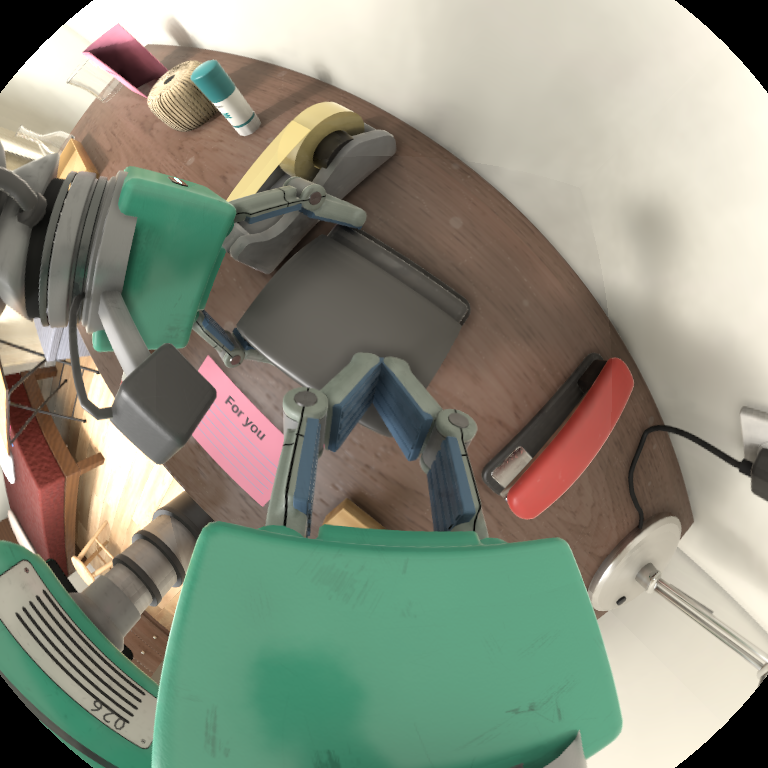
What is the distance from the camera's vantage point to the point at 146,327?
0.092m

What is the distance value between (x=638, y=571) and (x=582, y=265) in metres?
0.385

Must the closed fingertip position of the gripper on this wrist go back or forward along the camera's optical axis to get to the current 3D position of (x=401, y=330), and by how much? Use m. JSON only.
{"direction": "forward", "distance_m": 0.029}

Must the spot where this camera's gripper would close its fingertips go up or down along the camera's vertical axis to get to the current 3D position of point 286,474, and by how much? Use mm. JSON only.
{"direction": "down", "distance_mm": 23}

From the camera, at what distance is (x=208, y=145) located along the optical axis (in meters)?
0.190

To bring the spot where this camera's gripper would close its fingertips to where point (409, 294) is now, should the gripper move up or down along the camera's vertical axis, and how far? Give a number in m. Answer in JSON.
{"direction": "up", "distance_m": 0.054}

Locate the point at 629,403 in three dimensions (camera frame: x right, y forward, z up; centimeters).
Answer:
(23.7, 21.0, -1.9)

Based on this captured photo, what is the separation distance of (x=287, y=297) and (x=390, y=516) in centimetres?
19.5

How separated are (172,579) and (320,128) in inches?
27.41

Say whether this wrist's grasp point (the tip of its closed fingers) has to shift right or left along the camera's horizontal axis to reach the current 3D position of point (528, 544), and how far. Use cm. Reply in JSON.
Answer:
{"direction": "right", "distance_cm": 3.1}

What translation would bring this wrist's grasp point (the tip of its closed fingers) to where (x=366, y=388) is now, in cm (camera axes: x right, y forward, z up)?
(-0.4, -1.5, 0.0)

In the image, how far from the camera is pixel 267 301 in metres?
0.147

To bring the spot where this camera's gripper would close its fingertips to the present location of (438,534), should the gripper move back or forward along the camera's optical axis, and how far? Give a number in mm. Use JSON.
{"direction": "back", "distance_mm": 77}

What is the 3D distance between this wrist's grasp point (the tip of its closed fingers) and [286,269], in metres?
0.088

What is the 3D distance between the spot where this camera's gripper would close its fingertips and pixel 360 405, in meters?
0.015

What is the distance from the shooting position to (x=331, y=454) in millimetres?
230

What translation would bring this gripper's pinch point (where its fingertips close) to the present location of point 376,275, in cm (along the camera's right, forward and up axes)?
(-0.1, 3.7, 6.6)

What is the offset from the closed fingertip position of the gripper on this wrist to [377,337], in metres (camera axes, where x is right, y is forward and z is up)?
(0.000, 0.025, 0.026)

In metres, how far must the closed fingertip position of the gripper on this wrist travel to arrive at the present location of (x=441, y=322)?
0.065

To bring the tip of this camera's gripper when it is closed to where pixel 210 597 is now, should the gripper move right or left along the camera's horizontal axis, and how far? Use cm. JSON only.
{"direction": "left", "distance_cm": 2.0}
